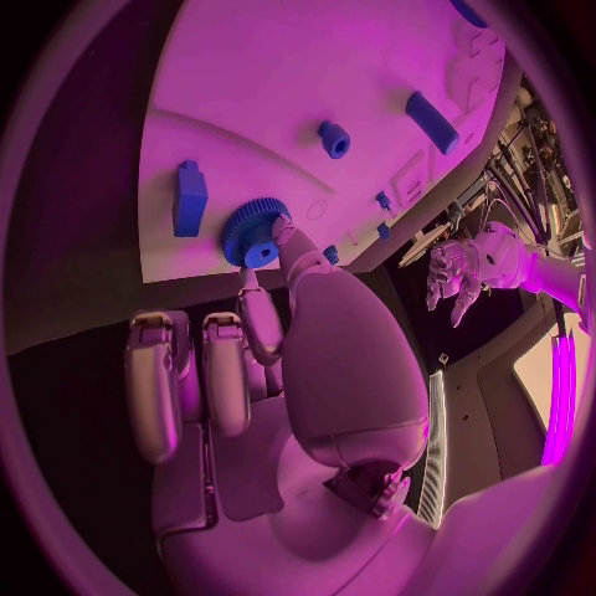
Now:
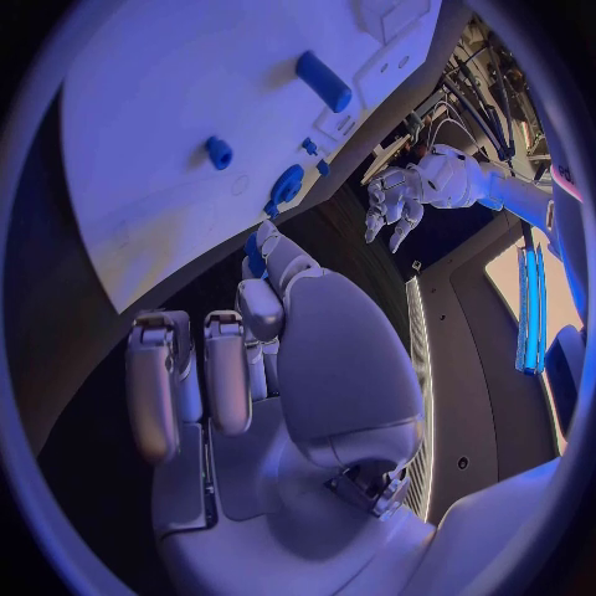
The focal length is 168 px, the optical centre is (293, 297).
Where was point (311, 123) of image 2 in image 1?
[389, 178]
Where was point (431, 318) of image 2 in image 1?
[453, 417]
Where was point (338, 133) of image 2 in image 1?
[406, 197]
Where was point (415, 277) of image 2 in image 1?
[440, 371]
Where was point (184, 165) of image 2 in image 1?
[291, 134]
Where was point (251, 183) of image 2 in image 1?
[325, 215]
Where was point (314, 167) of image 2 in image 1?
[375, 227]
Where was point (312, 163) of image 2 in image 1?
[376, 222]
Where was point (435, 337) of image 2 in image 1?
[455, 438]
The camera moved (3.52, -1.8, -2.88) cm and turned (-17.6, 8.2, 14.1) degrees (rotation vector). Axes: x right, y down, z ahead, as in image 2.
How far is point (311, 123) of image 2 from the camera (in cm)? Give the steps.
Same point in image 1: (389, 178)
Lens distortion: too large to triangulate
Depth ≈ 15.0 cm
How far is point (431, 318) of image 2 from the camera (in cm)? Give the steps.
Same point in image 1: (453, 417)
Lens distortion: too large to triangulate
Depth ≈ 173.8 cm
